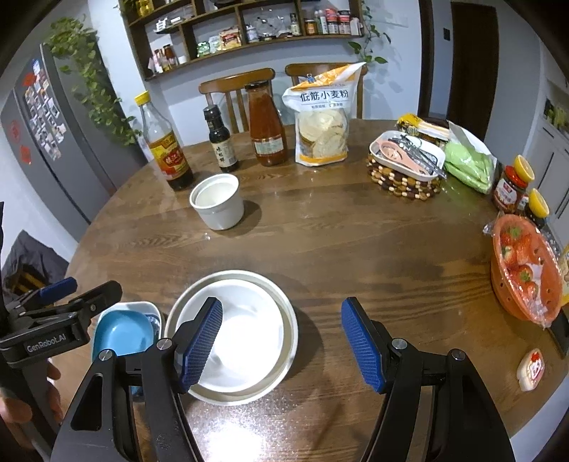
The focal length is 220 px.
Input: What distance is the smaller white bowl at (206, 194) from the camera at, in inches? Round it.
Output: 14in.
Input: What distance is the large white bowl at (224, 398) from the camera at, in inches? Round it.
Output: 6in.
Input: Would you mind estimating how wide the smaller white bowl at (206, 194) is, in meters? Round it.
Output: 0.07m.
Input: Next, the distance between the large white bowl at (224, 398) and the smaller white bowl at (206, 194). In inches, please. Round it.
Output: 12in.
